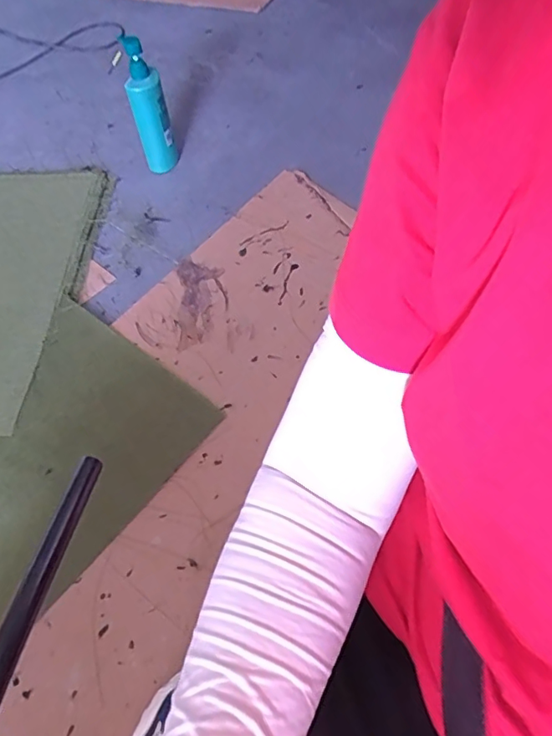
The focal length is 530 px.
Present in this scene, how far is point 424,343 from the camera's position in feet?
0.80

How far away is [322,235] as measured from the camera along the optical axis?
3.436 ft

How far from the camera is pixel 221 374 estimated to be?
2.895 feet

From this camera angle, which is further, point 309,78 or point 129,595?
point 309,78

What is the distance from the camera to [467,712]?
0.911 ft

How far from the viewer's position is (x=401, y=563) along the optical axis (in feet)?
1.03

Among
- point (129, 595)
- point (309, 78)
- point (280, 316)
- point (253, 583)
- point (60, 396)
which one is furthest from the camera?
point (309, 78)

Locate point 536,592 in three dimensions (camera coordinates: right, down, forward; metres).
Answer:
(0.112, 0.096, 0.226)

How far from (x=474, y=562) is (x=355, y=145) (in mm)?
1103

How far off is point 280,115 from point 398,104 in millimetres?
1174

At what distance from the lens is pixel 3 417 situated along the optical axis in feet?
2.74

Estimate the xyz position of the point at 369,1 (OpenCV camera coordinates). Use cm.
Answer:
(28.6, -112.4, 161.5)

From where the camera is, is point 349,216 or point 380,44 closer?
point 349,216

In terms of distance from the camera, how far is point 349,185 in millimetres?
1123

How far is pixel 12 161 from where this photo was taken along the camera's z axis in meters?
1.21

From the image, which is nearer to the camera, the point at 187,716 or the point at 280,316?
the point at 187,716

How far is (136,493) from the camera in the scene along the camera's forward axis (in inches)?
29.97

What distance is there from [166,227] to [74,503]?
0.94 m

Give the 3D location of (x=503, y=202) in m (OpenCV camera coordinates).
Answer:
(0.086, -0.062, 0.198)

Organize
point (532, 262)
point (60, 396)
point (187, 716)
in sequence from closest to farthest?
point (532, 262), point (187, 716), point (60, 396)

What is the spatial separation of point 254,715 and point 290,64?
1541 millimetres

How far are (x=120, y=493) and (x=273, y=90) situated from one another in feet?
3.60

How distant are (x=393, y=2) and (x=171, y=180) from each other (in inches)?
40.58
